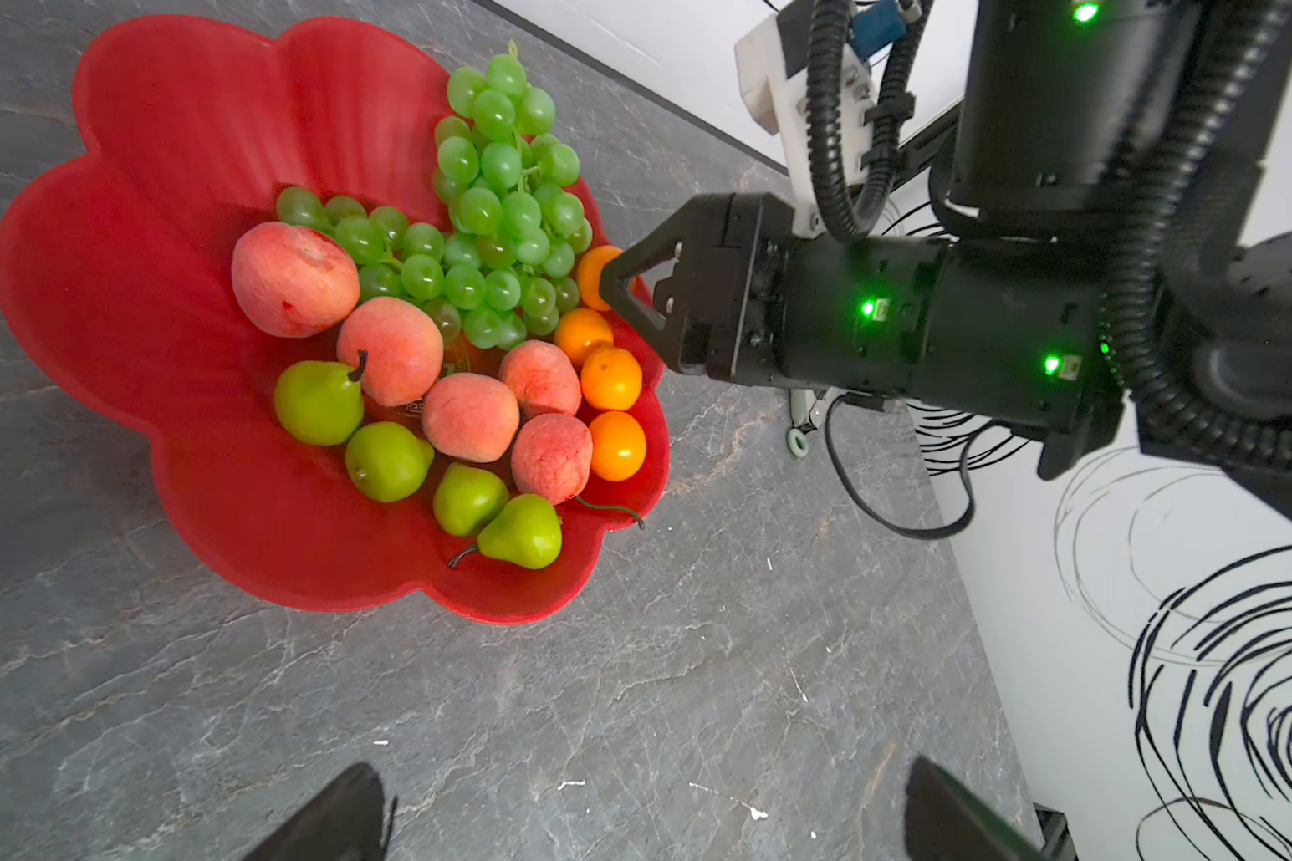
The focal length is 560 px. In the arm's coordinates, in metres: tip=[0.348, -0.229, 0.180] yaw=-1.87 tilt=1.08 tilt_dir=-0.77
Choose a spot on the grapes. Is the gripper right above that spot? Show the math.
Grapes: at (499, 218)
Where the gripper would land: (356, 759)
Error right in the image ≈ 0.001 m
Error up in the image ≈ 0.207 m
Image right, in the arm's axes = (cos(yaw), sin(yaw)) = (cos(-1.87), sin(-1.87)) = (-0.295, -0.956)
Image up, in the arm's axes = (-sin(yaw), cos(yaw)) = (0.956, -0.295)
Move = error right * image right + error up * image up = 0.001 * (-0.295, -0.956) + 0.207 * (0.956, -0.295) = (0.198, -0.062) m
Target = tip + move = (0.348, -0.229) + (0.198, -0.062) = (0.546, -0.291) m
Length of the move = sqrt(0.198^2 + (-0.062)^2) = 0.207 m
Lined up (within 0.02 m)? 0.207 >= 0.02, so no
